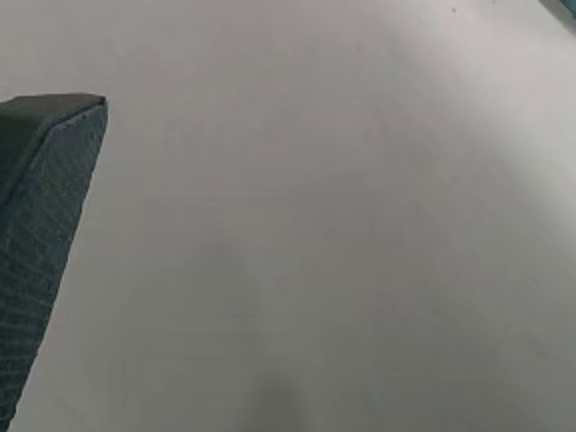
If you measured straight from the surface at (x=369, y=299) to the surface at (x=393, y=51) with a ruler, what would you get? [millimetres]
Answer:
Best guess: 82 mm.
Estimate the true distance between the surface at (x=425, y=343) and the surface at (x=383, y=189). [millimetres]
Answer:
Roughly 39 mm in a straight line.
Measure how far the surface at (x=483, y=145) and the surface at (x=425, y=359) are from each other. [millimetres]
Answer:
~68 mm
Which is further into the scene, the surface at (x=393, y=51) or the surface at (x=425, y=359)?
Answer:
That would be the surface at (x=393, y=51).
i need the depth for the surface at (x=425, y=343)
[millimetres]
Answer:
157 mm.
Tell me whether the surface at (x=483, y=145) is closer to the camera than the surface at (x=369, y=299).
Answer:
no
